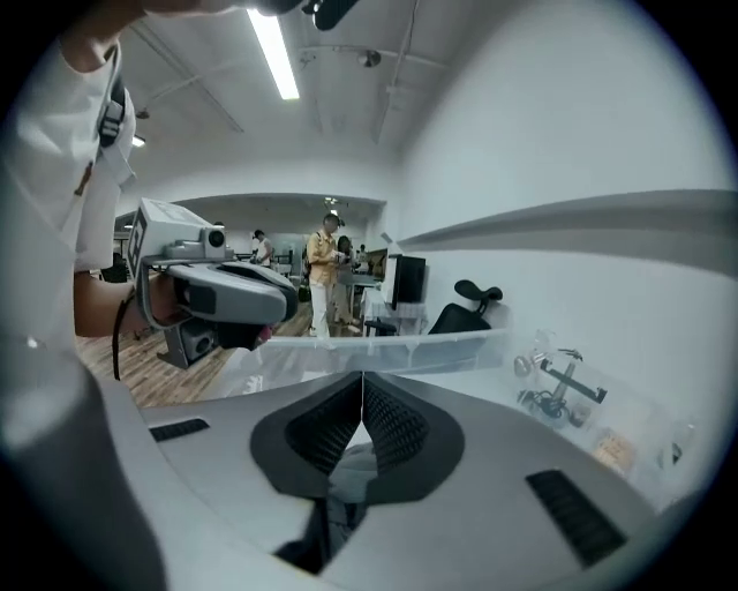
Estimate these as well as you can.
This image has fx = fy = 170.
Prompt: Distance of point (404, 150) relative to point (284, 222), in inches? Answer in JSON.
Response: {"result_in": 139.9}

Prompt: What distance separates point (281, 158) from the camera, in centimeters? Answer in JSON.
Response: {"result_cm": 232.8}

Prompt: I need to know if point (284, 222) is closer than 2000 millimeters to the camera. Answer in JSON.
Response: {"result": false}

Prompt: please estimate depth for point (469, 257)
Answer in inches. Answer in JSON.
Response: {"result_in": 45.9}

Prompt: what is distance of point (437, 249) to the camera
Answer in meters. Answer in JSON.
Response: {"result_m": 1.670}

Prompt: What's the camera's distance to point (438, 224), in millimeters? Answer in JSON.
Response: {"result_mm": 1357}

